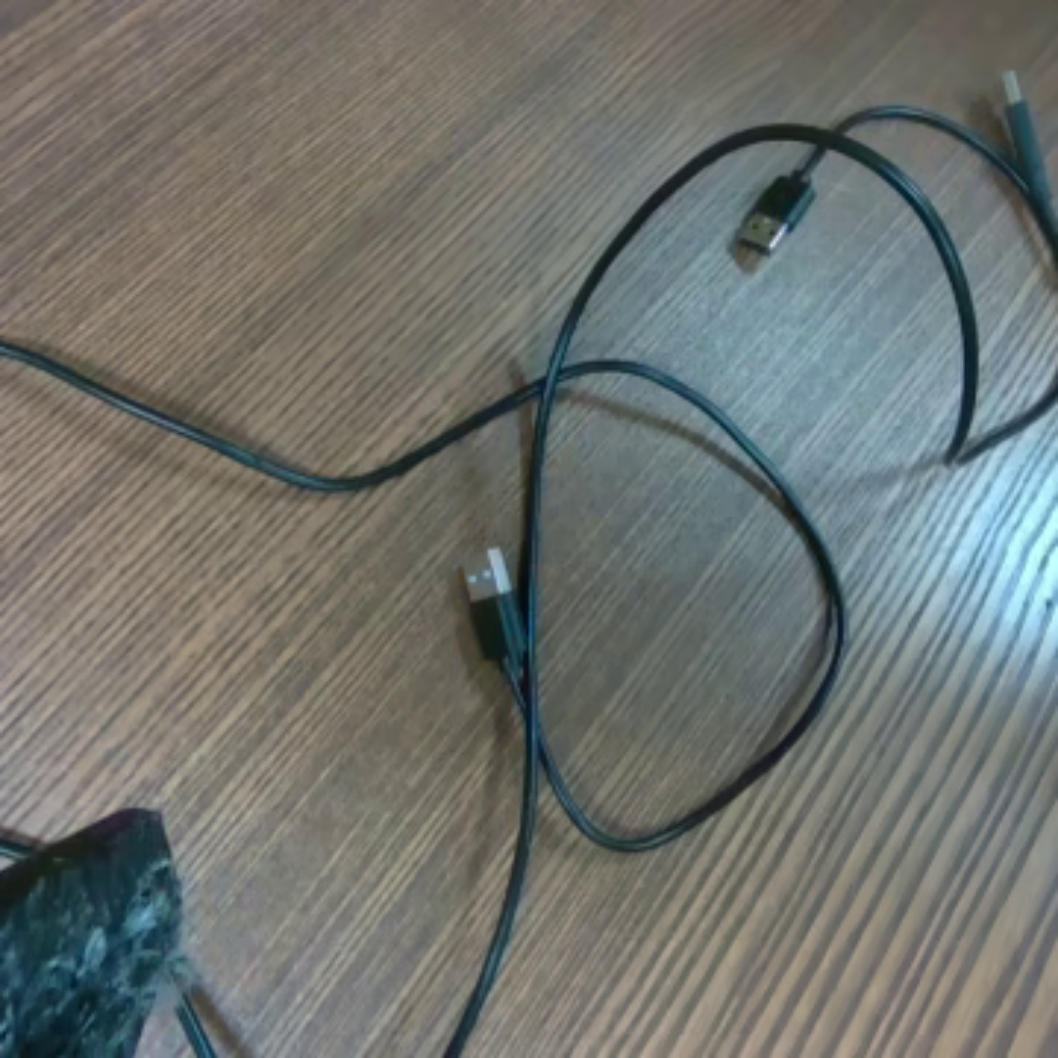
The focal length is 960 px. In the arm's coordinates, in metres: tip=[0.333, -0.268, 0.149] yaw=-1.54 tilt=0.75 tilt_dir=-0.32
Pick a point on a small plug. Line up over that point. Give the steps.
Small plug: pixel (780, 207)
Where the gripper would land: (444, 800)
Error right in the picture ≈ 0.097 m
Error up in the picture ≈ 0.188 m
Picture right, in the arm's axes = (cos(yaw), sin(yaw)) = (cos(-1.54), sin(-1.54)) = (0.031, -1.000)
Picture up, in the arm's axes = (-sin(yaw), cos(yaw)) = (1.000, 0.031)
Move = error right × picture right + error up × picture up = 0.097 × (0.031, -1.000) + 0.188 × (1.000, 0.031) = (0.191, -0.091) m
Target = tip + move = (0.333, -0.268) + (0.191, -0.091) = (0.524, -0.359) m
Distance to move = √(0.191² + (-0.091)²) = 0.212 m
Already lined up (within 0.02 m)? 0.212 ≥ 0.02, so no
